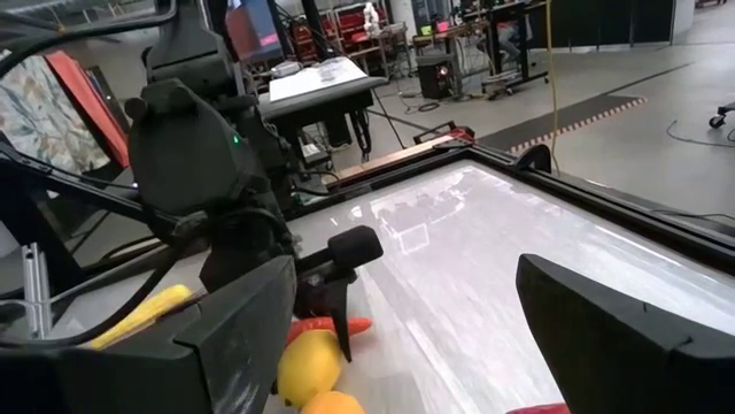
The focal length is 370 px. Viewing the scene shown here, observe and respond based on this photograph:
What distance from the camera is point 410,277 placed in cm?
43.1

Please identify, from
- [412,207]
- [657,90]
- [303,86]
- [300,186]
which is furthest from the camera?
[657,90]

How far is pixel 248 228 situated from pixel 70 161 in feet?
13.462

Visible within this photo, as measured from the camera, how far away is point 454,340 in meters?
0.333

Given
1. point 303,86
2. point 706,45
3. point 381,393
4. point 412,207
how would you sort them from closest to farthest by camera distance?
point 381,393, point 412,207, point 303,86, point 706,45

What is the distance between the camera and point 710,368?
5.1cm

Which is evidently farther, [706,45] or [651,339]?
[706,45]

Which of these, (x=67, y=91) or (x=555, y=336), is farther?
(x=67, y=91)

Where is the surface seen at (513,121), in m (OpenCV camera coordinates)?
(1.469, -0.915, 3.785)

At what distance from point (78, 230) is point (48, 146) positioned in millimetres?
751

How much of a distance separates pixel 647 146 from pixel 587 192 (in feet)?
9.366

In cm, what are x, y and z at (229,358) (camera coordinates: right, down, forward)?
(-2.6, 2.7, 6.8)

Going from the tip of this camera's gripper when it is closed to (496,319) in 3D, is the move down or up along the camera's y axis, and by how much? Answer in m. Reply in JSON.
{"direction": "down", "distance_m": 0.082}

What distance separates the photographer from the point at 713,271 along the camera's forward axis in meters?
0.332

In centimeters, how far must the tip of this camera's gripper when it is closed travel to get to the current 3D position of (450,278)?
31.8

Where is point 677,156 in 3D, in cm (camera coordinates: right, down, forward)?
(205.3, -36.1, 245.5)

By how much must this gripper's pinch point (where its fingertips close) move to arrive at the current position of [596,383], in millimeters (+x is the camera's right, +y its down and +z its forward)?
(35, 16, -36)

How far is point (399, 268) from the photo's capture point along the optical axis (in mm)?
453

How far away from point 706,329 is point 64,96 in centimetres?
468.6

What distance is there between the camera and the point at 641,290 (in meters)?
0.333

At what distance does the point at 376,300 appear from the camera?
16.11 inches

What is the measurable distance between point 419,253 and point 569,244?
0.561 ft

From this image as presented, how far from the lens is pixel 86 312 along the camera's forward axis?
0.533m

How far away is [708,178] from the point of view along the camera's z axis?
2149 millimetres

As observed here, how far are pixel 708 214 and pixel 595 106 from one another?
7.106ft

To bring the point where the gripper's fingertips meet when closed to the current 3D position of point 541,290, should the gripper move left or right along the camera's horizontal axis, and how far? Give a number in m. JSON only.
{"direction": "right", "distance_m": 0.032}

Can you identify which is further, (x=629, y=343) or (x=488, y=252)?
(x=488, y=252)
